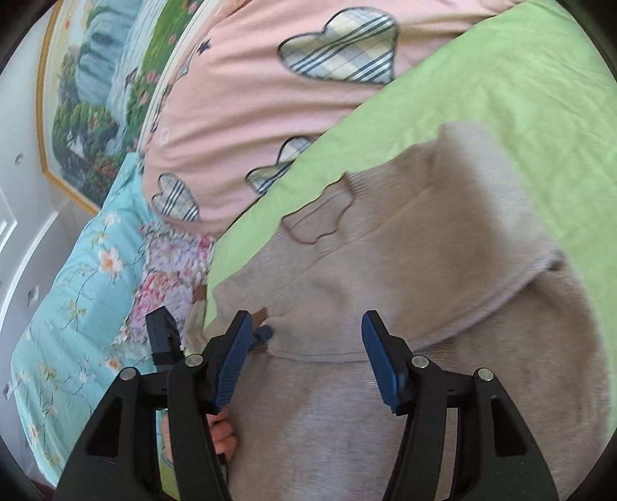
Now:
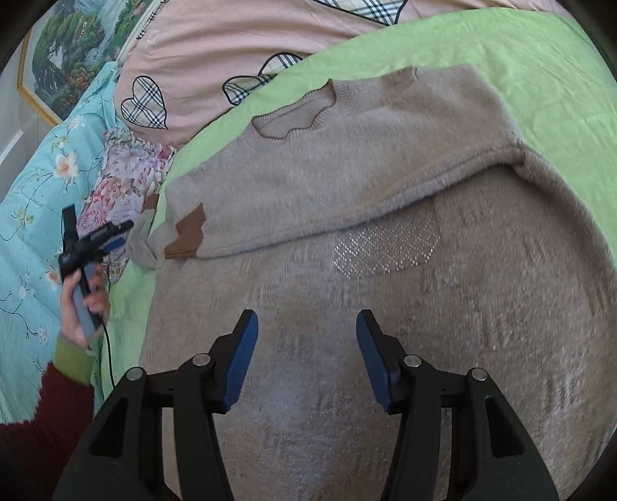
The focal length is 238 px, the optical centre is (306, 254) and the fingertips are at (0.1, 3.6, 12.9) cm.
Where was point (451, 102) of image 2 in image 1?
[469, 195]
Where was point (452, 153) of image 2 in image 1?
[480, 285]
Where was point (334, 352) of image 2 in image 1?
[374, 452]
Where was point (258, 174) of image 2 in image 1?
[298, 282]
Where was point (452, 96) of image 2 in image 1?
[469, 185]
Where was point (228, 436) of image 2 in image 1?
out of view
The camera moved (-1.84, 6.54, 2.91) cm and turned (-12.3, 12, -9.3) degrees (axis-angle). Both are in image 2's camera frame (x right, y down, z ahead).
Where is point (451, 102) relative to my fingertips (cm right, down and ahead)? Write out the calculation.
Same point in image 1: (469, 195)
Lens distortion: too large to triangulate
Depth: about 14.8 cm
Right of the camera: about 12.8 cm
Down from the camera: about -13.4 cm
From the fingertips = (right, down, depth) - fingertips = (12.8, -13.4, 14.8) - (0.1, 3.6, 12.9) = (12.7, -17.0, 1.9) cm
If I closed now, would that point be between the fingertips? no
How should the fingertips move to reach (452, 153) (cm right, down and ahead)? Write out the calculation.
Same point in image 1: (480, 285)
Lens distortion: too large to triangulate
Depth: about 12.4 cm
Right of the camera: about 9.7 cm
Down from the camera: about -6.7 cm
From the fingertips = (right, down, depth) - fingertips = (9.7, -6.7, 12.4) - (0.1, 3.6, 12.9) = (9.6, -10.3, -0.5) cm
If I closed now, would that point be between the fingertips? no
